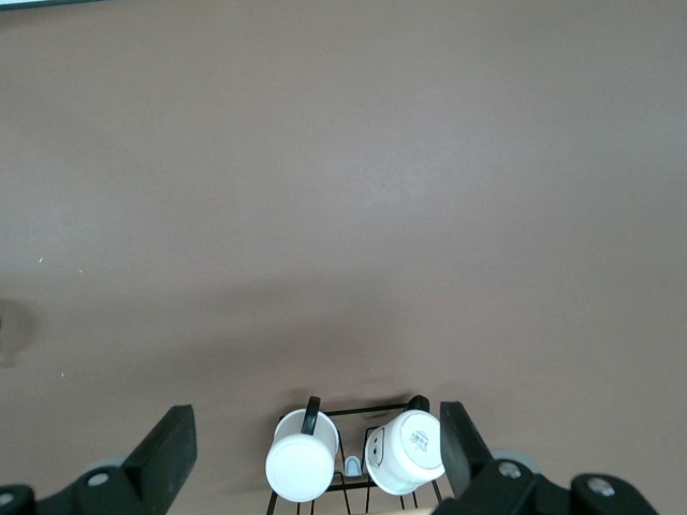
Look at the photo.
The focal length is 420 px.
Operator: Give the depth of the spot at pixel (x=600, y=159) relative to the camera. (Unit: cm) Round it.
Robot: Looks like 62 centimeters.
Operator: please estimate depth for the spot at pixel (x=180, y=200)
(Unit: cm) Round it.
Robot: Somewhere near 63 centimeters.
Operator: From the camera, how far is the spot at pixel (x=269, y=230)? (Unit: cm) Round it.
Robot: 63 centimeters.
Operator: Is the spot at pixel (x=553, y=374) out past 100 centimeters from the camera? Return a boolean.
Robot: False
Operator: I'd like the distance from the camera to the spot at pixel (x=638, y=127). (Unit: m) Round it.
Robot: Its depth is about 0.61 meters.
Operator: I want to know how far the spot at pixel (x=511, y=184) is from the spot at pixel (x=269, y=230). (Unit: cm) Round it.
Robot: ~37 centimeters
